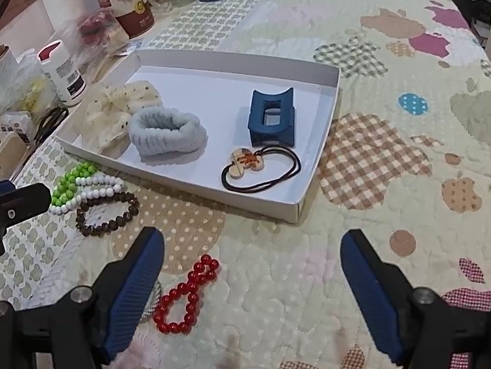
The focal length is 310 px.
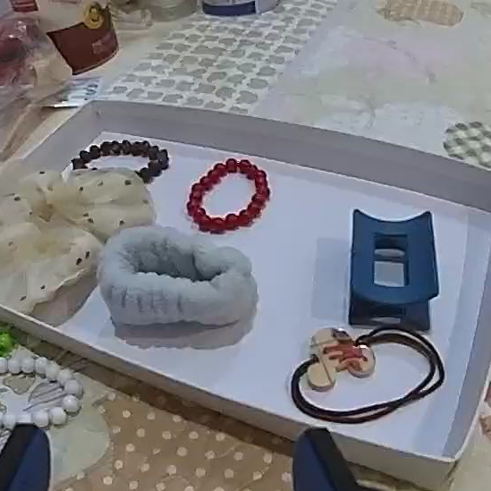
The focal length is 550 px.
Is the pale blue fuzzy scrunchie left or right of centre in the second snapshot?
left
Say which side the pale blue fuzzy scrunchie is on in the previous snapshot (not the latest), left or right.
left
